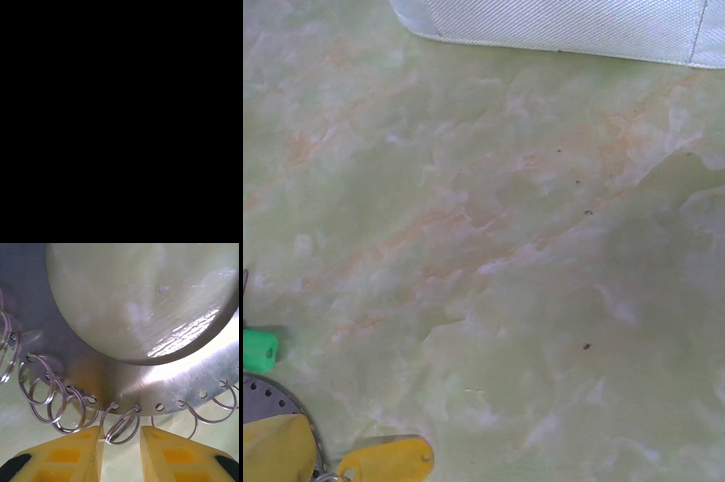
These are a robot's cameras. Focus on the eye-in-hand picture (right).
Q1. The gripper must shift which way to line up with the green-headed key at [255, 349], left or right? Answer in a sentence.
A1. With respect to the fingers, the green-headed key at [255, 349] is located on the left.

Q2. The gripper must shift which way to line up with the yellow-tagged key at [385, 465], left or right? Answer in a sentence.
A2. With respect to the fingers, the yellow-tagged key at [385, 465] is located on the left.

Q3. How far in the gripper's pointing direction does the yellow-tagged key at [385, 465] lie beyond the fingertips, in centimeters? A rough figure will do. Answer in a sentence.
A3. Counting only the direction the gripper points, the yellow-tagged key at [385, 465] is ahead of the jaw tips by 9 centimeters.

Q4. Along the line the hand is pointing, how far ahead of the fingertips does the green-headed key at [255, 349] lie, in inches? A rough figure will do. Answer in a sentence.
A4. Ignoring sideways offset, the green-headed key at [255, 349] is ahead of the fingertips along the tool axis by 5 inches.

